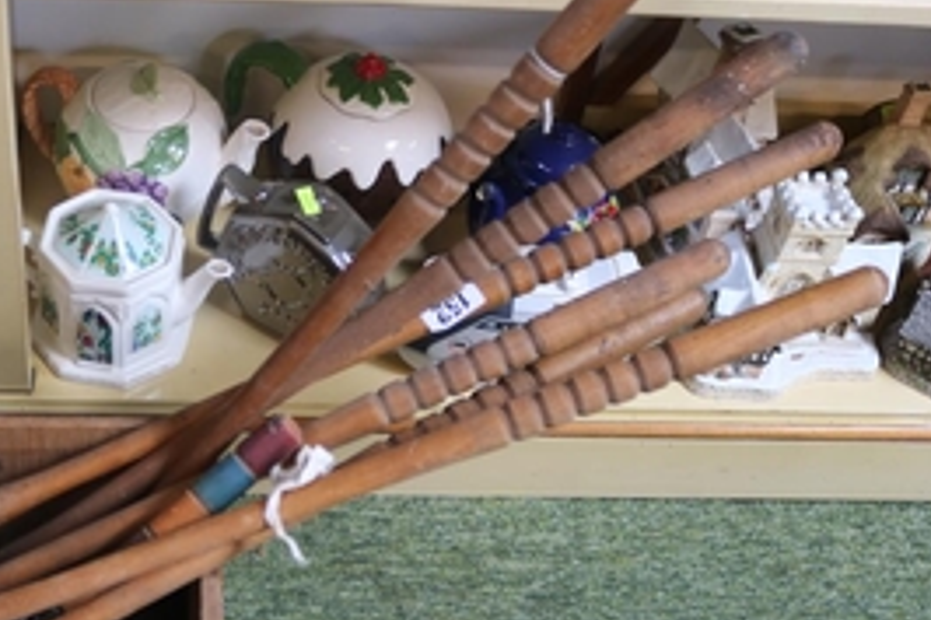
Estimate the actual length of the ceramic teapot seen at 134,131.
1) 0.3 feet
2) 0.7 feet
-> 2
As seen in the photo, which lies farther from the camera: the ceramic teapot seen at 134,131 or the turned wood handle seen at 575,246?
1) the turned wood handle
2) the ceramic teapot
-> 2
